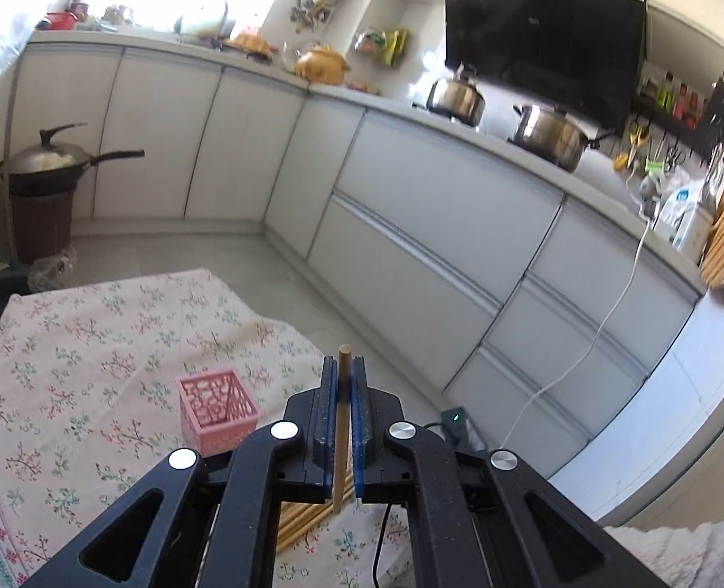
- closest between pixel (160, 335) and pixel (331, 204): Pixel (160, 335).
- pixel (560, 299) z distance from camera: 68.0 cm.
- closest between pixel (522, 334) and pixel (305, 125): Pixel (522, 334).
- pixel (192, 333) observed depth: 48.5 cm.
- distance from camera to pixel (280, 108): 117.7 cm.
